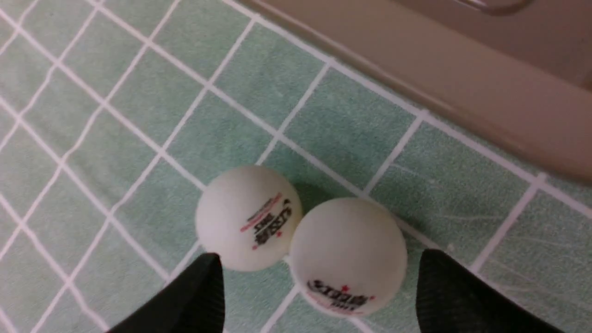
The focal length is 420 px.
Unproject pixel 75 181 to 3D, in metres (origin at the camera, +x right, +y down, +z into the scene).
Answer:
(-0.117, 0.004, 0.215)

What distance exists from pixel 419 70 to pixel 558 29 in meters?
0.047

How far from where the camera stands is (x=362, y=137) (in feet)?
0.553

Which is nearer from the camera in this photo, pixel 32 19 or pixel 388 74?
pixel 388 74

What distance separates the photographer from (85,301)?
19.8 centimetres

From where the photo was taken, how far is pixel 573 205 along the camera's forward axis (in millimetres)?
140

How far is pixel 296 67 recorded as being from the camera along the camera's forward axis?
18.6 cm

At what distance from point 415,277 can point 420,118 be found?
6.0 cm

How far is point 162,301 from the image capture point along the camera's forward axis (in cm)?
8.9

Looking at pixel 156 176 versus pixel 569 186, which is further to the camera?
pixel 156 176

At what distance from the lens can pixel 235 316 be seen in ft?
0.560

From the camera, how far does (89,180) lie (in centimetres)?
21.2

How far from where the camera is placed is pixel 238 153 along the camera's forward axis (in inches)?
7.33

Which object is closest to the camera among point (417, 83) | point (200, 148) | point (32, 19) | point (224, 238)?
point (224, 238)

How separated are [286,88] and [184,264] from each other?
8.9 centimetres

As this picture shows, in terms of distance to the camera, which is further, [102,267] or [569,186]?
[102,267]

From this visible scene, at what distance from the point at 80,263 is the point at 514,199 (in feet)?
0.633

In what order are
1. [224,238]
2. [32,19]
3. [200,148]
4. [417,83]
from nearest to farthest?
[224,238] < [417,83] < [200,148] < [32,19]

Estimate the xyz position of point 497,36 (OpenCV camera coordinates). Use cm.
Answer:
(6.9, -5.0, 15.2)

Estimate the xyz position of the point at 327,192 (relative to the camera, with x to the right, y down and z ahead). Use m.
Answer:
(0.009, 0.007, 0.168)

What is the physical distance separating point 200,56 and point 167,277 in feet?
0.345

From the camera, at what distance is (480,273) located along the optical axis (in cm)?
14.4

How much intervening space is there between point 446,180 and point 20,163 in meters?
0.223
